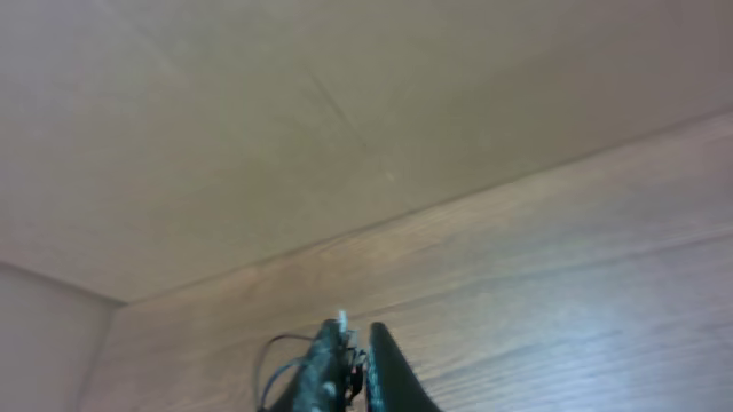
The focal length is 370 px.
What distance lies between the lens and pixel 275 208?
656 mm

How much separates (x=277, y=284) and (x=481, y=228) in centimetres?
41.7

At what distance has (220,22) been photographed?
38.4 cm

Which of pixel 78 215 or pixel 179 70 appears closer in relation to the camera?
pixel 179 70

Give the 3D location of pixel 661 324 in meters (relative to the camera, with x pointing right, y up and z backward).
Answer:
(0.345, -0.139, -0.426)

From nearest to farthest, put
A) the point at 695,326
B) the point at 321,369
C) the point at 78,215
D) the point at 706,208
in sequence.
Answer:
1. the point at 321,369
2. the point at 695,326
3. the point at 706,208
4. the point at 78,215

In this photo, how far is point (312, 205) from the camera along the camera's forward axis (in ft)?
2.145

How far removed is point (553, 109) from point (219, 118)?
448 millimetres

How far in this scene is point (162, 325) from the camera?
0.875m

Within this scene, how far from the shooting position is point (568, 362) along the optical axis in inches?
17.77

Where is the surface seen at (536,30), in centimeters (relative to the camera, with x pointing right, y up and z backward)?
(19.2, 19.3, -40.9)

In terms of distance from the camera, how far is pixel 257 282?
0.790 m

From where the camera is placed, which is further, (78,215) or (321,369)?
(78,215)

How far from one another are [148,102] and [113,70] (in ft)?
0.164

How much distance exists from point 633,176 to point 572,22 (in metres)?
0.253

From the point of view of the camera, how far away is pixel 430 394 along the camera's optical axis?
20.12 inches

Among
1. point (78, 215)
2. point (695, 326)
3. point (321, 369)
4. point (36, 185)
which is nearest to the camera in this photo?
point (321, 369)

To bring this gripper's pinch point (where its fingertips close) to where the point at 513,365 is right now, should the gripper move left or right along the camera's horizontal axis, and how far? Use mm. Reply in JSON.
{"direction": "right", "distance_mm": 195}

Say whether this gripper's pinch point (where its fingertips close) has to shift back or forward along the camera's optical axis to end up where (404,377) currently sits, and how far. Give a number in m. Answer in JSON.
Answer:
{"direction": "back", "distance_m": 0.029}

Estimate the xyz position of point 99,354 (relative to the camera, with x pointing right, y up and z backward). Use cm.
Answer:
(-67.2, -38.3, -93.7)

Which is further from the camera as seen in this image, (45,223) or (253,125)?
(45,223)

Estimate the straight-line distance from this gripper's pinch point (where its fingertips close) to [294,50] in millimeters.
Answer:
390

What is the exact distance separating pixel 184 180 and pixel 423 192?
1.272ft

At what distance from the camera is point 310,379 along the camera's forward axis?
0.213 ft

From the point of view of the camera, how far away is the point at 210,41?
1.316 feet

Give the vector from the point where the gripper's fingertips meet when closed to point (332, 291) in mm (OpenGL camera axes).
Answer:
(-55, -125, -585)

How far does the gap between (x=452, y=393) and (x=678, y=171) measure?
0.428m
